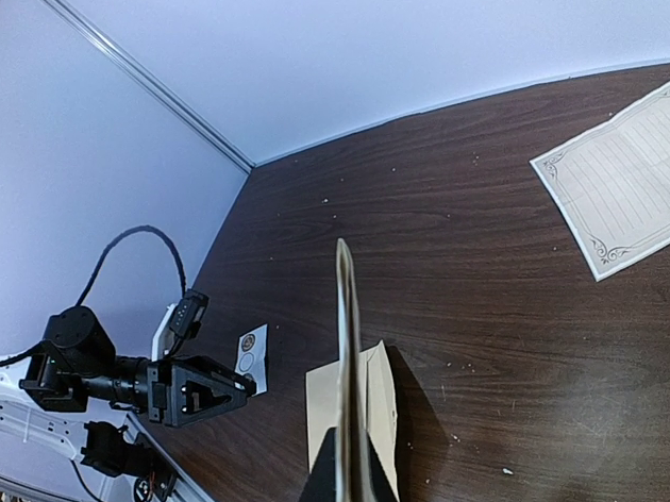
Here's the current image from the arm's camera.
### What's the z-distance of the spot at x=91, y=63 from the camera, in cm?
roughly 66.3 centimetres

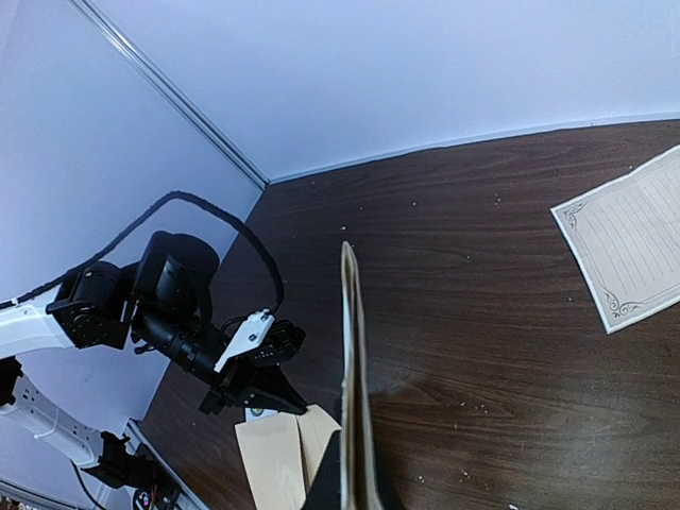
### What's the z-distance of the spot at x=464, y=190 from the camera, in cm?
roughly 52.7 centimetres

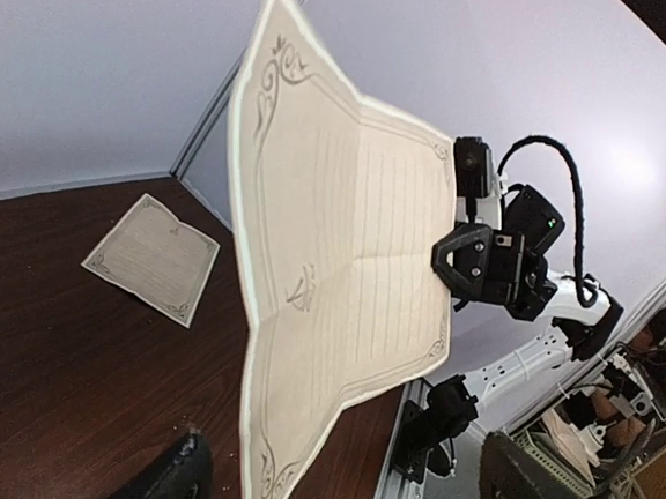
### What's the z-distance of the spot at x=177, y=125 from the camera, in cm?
roughly 78.0 centimetres

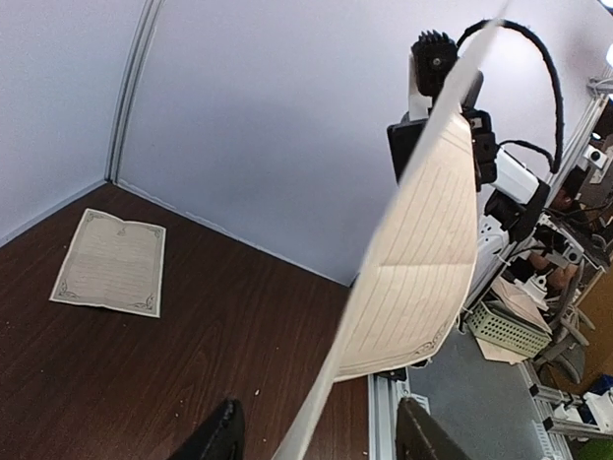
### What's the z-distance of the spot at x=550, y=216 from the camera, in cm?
roughly 62.9 centimetres

